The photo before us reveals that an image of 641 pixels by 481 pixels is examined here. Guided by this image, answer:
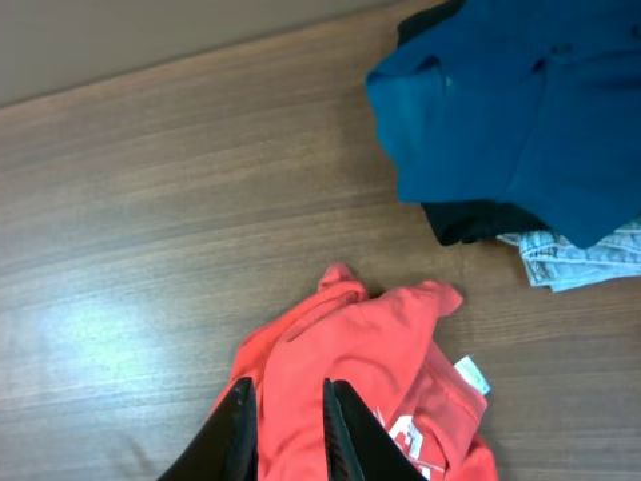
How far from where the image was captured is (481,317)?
0.393 meters

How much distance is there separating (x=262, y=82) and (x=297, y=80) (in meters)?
0.041

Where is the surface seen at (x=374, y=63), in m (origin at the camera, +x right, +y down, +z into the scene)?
(0.059, -0.195, 0.479)

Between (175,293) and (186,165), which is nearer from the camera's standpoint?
(175,293)

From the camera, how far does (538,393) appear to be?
0.371 metres

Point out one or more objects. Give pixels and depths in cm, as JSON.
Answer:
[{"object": "red T-shirt", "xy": [358, 333], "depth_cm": 33.2}, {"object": "dark blue garment", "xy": [544, 92], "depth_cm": 33.5}]

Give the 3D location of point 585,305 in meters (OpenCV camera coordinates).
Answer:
(0.228, 0.056, 0.384)

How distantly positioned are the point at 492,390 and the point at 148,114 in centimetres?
46.9

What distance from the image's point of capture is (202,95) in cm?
50.4

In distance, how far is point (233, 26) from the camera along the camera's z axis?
1.601 ft

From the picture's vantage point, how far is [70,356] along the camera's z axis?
44.2cm

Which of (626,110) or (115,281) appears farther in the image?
(115,281)

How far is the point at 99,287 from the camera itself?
45.7 centimetres

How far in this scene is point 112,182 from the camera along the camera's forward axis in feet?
1.609

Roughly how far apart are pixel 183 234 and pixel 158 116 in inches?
6.11

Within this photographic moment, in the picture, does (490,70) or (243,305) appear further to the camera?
(243,305)

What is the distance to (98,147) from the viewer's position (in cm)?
50.7

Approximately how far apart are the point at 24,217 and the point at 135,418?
279 millimetres
